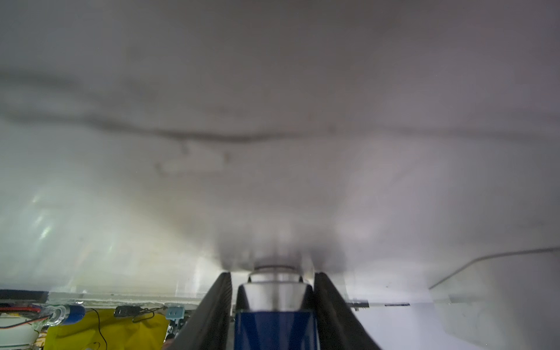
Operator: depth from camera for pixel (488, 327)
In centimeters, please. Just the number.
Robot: 9.2
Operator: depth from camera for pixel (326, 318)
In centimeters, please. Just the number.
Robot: 7.6
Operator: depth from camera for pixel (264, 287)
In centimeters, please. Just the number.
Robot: 7.9
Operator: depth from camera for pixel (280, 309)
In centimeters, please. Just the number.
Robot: 7.5
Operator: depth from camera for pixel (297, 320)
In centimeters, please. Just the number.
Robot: 7.4
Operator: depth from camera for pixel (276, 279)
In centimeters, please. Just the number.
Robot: 8.2
